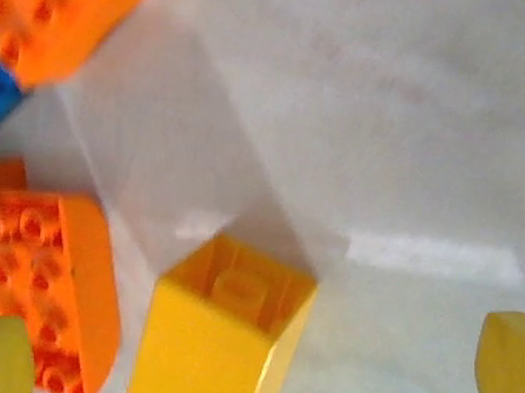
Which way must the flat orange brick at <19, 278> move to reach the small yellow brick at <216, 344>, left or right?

right

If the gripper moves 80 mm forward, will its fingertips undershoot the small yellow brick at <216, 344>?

no

